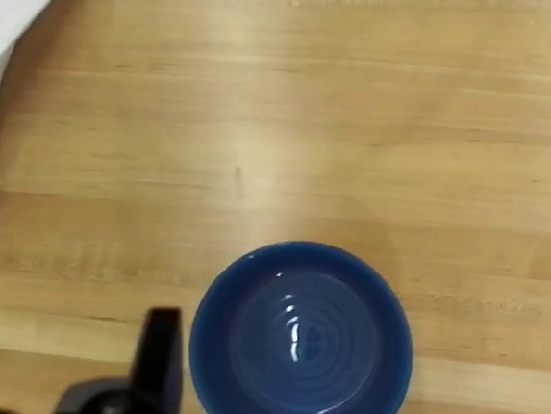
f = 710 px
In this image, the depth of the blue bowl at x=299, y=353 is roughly 41.7cm.
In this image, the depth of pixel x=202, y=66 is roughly 45.6cm.
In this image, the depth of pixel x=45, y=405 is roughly 45.8cm.
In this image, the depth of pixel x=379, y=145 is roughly 43.9cm.
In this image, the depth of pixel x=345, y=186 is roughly 44.0cm.
